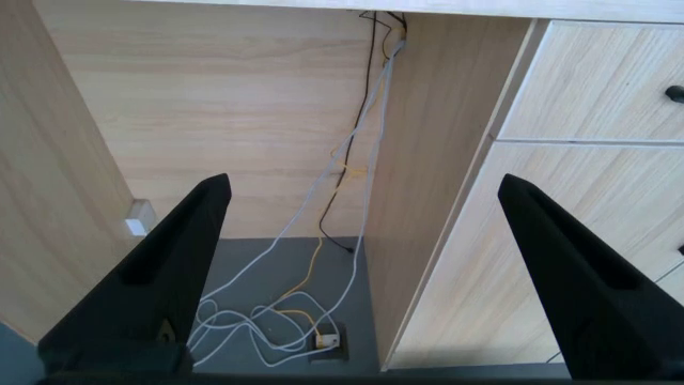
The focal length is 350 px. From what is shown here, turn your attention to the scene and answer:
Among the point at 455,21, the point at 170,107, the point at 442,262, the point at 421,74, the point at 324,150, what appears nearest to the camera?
the point at 455,21

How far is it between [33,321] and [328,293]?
71.8 cm

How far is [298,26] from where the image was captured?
0.785 m

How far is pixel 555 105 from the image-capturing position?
0.372m

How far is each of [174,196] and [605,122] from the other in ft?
3.601

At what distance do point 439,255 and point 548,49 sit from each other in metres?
0.327

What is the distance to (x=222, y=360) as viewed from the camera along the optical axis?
1.033 m

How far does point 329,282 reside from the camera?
1183mm

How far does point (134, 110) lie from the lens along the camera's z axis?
909mm

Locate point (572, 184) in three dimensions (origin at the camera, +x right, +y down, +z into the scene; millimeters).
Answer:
(288, -22, 457)

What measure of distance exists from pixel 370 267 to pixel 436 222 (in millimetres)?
611

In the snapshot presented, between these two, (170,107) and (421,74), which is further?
(170,107)

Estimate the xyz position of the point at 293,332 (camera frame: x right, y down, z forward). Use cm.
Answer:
(-14.7, 38.7, 108.5)

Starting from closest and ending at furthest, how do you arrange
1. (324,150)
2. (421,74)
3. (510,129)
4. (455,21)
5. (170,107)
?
(510,129) < (455,21) < (421,74) < (170,107) < (324,150)

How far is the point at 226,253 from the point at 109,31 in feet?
2.370

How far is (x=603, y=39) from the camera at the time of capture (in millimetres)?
325

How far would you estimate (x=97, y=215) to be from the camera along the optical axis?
943 millimetres

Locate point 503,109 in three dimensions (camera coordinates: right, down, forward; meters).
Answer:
(0.170, -0.097, 0.383)

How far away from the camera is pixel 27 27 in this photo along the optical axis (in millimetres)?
718

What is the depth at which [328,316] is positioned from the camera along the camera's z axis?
1.114m

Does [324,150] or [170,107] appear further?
[324,150]

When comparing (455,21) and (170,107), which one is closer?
(455,21)

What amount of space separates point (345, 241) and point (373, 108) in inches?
20.46
